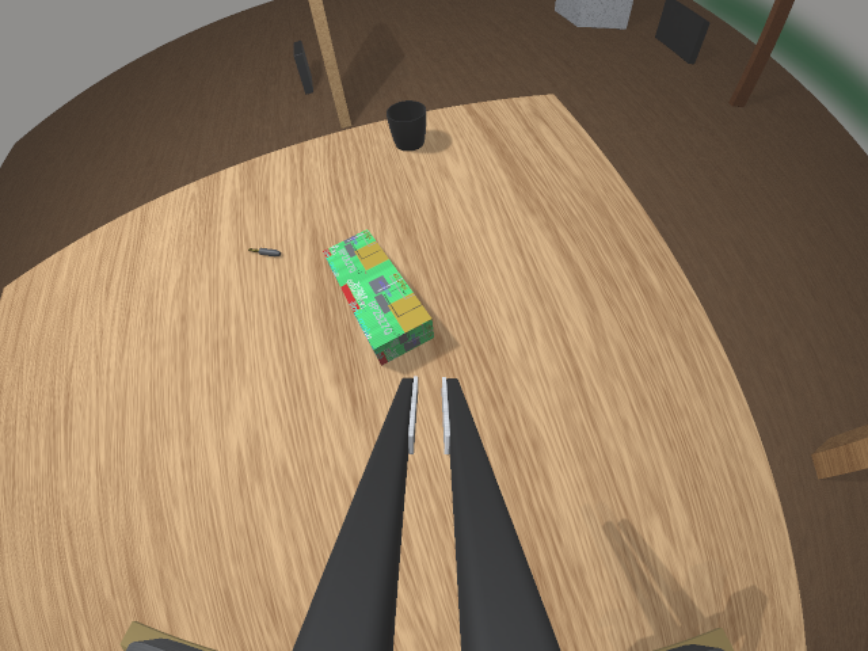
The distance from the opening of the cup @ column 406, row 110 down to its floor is 49 mm.
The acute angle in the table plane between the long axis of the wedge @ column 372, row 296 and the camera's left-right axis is 61°.
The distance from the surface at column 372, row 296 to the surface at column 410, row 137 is 241 mm.
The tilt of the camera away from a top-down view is 25°.
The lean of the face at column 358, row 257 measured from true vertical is 75°.
